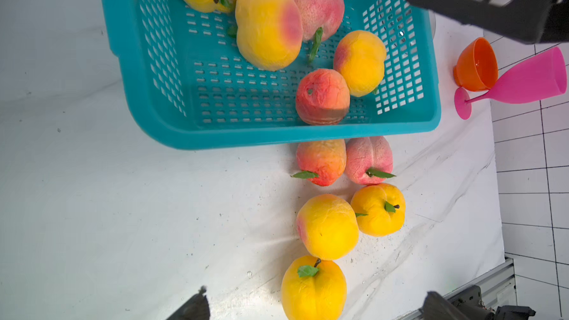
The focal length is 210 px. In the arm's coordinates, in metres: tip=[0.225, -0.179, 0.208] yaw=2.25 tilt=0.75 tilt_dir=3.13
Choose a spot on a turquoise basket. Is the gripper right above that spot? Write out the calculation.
Turquoise basket: pixel (202, 100)
Going straight down, the gripper lands at: (228, 237)
Error right in the image ≈ -0.034 m
Error up in the image ≈ 0.151 m
Image right, in the arm's axes = (cos(yaw), sin(yaw)) = (cos(2.25), sin(2.25)) = (-0.628, 0.778)
Image up, in the arm's axes = (-sin(yaw), cos(yaw)) = (-0.778, -0.628)
Move = error right × image right + error up × image up = -0.034 × (-0.628, 0.778) + 0.151 × (-0.778, -0.628) = (-0.096, -0.121) m
Goal = tip + move = (0.225, -0.179) + (-0.096, -0.121) = (0.129, -0.300) m
Distance to move = √((-0.096)² + (-0.121)²) = 0.154 m
Lined up (within 0.02 m)? 0.154 ≥ 0.02, so no
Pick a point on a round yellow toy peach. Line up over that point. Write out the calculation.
Round yellow toy peach: pixel (327, 226)
Going straight down, the gripper lands at: (228, 237)
Error right in the image ≈ 0.092 m
Error up in the image ≈ 0.014 m
Image right, in the arm's axes = (cos(yaw), sin(yaw)) = (cos(2.25), sin(2.25)) = (-0.628, 0.778)
Image up, in the arm's axes = (-sin(yaw), cos(yaw)) = (-0.778, -0.628)
Move = error right × image right + error up × image up = 0.092 × (-0.628, 0.778) + 0.014 × (-0.778, -0.628) = (-0.069, 0.063) m
Goal = tip + move = (0.225, -0.179) + (-0.069, 0.063) = (0.156, -0.116) m
Distance to move = √((-0.069)² + 0.063²) = 0.093 m
Lined up before the move (within 0.02 m)? 0.093 ≥ 0.02, so no
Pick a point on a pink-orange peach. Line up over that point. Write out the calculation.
Pink-orange peach: pixel (323, 92)
Going straight down, the gripper lands at: (228, 237)
Error right in the image ≈ 0.090 m
Error up in the image ≈ 0.160 m
Image right, in the arm's axes = (cos(yaw), sin(yaw)) = (cos(2.25), sin(2.25)) = (-0.628, 0.778)
Image up, in the arm's axes = (-sin(yaw), cos(yaw)) = (-0.778, -0.628)
Move = error right × image right + error up × image up = 0.090 × (-0.628, 0.778) + 0.160 × (-0.778, -0.628) = (-0.181, -0.030) m
Goal = tip + move = (0.225, -0.179) + (-0.181, -0.030) = (0.044, -0.209) m
Distance to move = √((-0.181)² + (-0.030)²) = 0.183 m
Lined up before the move (within 0.02 m)? 0.183 ≥ 0.02, so no
